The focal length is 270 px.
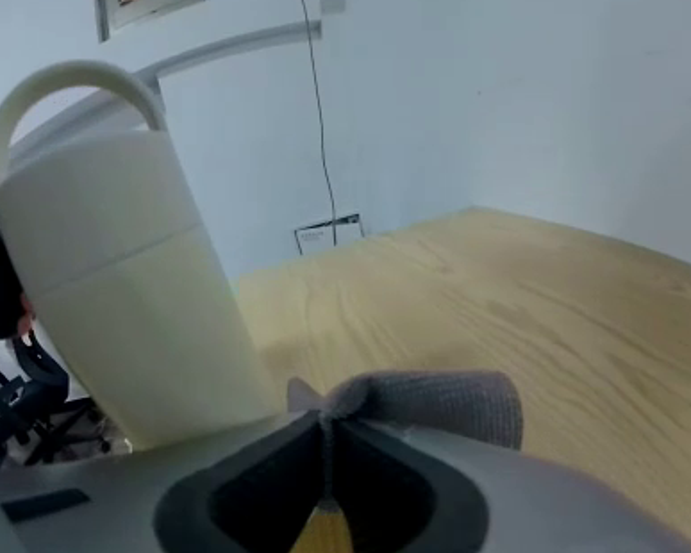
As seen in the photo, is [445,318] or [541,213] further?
[541,213]

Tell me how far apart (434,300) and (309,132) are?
36.50 inches

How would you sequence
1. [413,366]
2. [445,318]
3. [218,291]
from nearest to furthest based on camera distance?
[218,291]
[413,366]
[445,318]

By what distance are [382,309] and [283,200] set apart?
867mm

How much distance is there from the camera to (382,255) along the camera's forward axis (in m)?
0.43

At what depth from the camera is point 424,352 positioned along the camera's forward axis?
21.1cm

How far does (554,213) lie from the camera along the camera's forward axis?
39.5 centimetres

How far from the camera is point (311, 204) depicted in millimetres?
1063

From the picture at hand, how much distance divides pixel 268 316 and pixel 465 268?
10.00 inches

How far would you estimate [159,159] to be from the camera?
61 millimetres

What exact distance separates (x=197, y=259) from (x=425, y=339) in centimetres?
19.9

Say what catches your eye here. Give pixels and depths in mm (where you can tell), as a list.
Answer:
- grey cloth (429, 404): 96 mm
- container (129, 284)

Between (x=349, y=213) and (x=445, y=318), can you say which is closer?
(x=445, y=318)

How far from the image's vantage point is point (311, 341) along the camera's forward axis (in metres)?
0.26

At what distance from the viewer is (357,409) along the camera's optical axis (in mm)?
97

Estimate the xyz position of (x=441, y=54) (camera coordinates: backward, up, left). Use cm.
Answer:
(-48.3, 48.9, -21.9)

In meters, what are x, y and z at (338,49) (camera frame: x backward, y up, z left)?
(-0.856, 0.875, 0.015)

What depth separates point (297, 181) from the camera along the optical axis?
1.02 metres
